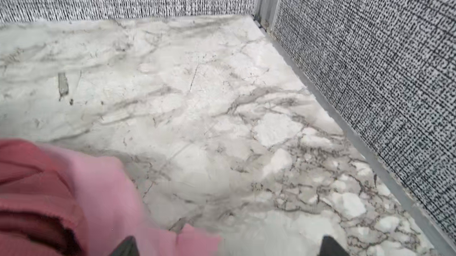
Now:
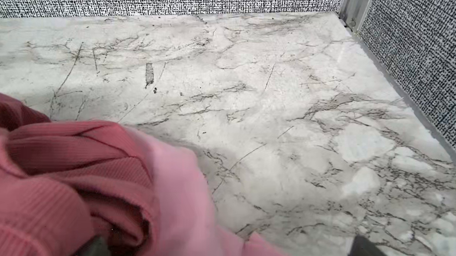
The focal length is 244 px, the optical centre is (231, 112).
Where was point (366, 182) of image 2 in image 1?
[281, 161]
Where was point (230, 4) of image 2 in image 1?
[150, 8]
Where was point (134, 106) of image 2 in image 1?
[47, 121]
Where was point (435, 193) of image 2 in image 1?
[332, 161]
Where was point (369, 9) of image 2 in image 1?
[278, 11]
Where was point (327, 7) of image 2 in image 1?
[243, 10]
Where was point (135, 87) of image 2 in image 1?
[46, 100]
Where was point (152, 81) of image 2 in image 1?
[66, 92]
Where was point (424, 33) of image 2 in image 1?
[319, 31]
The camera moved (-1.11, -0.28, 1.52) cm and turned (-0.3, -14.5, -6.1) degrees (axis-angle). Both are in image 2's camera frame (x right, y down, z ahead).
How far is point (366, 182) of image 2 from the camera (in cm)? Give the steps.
In image 1: (281, 161)
Lens distortion: small
Without the rotation = (281, 161) rotated by (0.3, 14.5, 6.1) degrees = (344, 173)
Disparity in x = 344 − 366 = -22 px
Pixels from centre = 344 − 231 = 113 px
Depth = (focal length × move right − pixels from centre × move ahead) ÷ disparity = (244 × (-1.11) − 113 × 1.52) ÷ (-22) = (-270.84 − 171.76) ÷ (-22) = -442.6 ÷ (-22) = 20.1 cm
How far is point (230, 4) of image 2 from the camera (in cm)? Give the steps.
In image 1: (150, 8)
Lens distortion: small, but non-square pixels can throw off triangulation
Estimated depth ≈ 43.6 cm
